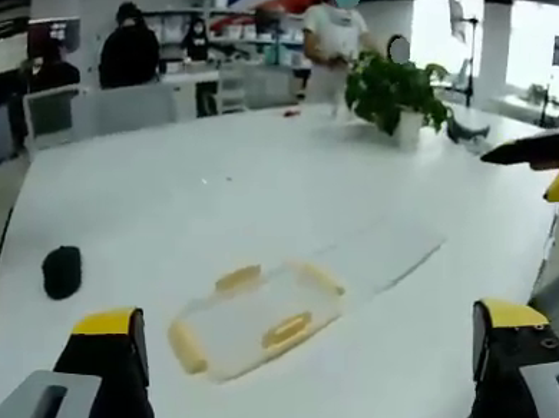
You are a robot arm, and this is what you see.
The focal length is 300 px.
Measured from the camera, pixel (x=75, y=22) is 201.3 cm away.
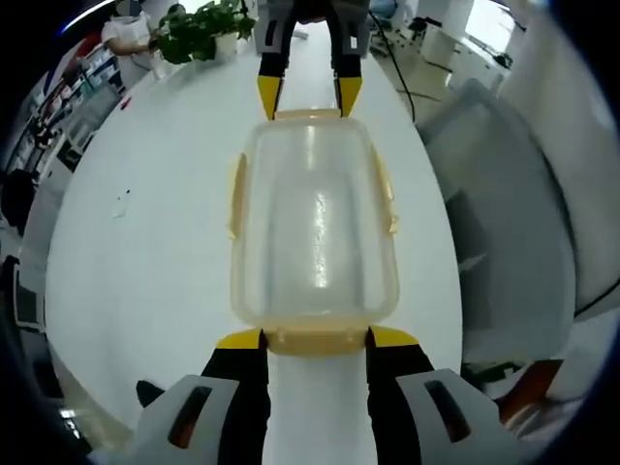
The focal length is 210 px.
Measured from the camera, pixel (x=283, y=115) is 17.5 cm away.
